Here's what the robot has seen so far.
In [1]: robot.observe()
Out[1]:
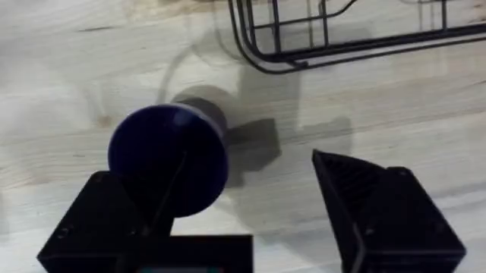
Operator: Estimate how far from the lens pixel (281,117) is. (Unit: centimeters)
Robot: 28 cm
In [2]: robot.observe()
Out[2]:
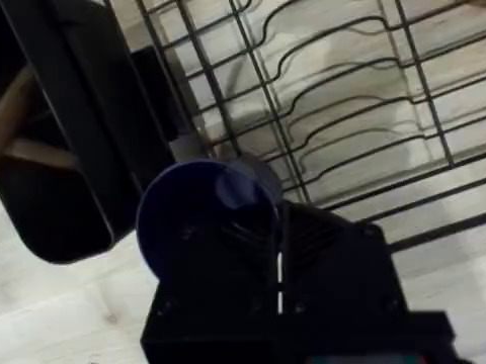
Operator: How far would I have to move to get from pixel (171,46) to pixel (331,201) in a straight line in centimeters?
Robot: 18 cm
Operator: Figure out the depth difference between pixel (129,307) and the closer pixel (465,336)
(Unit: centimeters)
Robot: 5 cm
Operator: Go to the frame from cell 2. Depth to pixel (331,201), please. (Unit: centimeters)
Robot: 30 cm
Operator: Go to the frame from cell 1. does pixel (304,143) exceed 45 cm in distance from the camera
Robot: nope
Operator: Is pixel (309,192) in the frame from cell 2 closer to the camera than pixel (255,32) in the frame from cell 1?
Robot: nope
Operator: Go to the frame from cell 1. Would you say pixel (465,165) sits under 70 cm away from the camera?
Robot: yep
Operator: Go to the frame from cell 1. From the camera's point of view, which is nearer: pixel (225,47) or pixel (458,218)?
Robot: pixel (225,47)
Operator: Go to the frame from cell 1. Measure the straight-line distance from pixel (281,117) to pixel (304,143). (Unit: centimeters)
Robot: 4 cm
